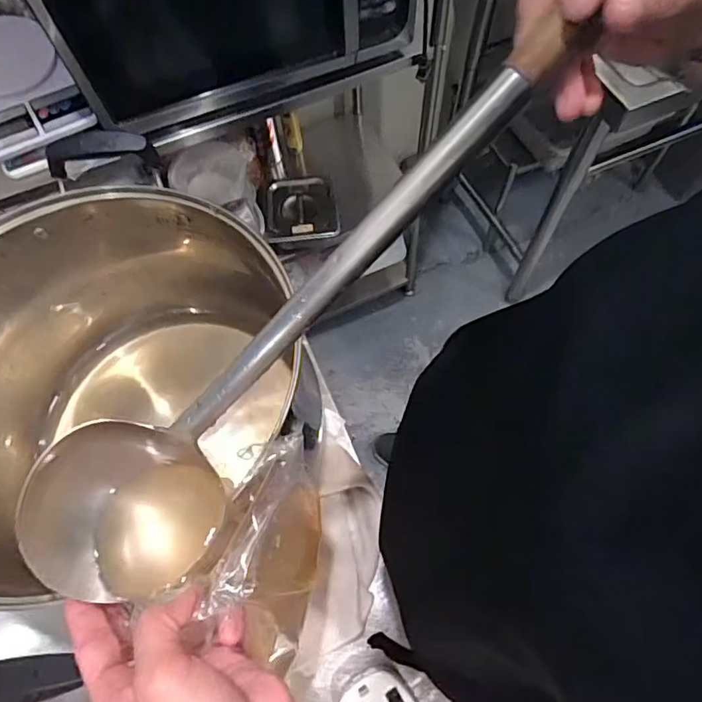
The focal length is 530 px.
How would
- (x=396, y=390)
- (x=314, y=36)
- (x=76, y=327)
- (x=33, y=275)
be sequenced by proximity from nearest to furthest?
1. (x=33, y=275)
2. (x=76, y=327)
3. (x=314, y=36)
4. (x=396, y=390)

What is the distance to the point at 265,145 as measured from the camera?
121.8 cm

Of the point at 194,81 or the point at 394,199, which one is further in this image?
the point at 194,81

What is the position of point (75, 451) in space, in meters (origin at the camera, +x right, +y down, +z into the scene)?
(-0.149, 0.053, 0.296)

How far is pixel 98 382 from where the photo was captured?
625mm

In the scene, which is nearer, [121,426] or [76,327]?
[121,426]

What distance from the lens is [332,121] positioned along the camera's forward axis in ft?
4.262

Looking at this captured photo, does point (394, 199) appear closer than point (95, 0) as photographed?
Yes

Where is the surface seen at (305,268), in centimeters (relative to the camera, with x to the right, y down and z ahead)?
(-10.4, -19.7, 123.2)

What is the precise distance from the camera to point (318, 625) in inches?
21.14

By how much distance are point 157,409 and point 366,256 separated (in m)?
0.482

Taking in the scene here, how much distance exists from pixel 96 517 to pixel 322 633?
1.033ft

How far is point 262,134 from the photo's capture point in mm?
1201

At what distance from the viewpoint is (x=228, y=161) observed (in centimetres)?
102.3

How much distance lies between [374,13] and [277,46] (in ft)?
0.479

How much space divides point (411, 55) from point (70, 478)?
2.635 ft

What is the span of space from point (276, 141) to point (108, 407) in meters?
0.823

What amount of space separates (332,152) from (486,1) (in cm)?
50.4

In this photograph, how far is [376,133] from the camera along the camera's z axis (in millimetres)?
1318

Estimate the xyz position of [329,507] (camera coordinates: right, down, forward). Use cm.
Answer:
(-2.2, 16.4, 57.8)

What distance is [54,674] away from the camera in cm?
31.3

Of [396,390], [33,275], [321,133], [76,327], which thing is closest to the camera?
[33,275]

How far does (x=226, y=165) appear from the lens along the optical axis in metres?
1.029
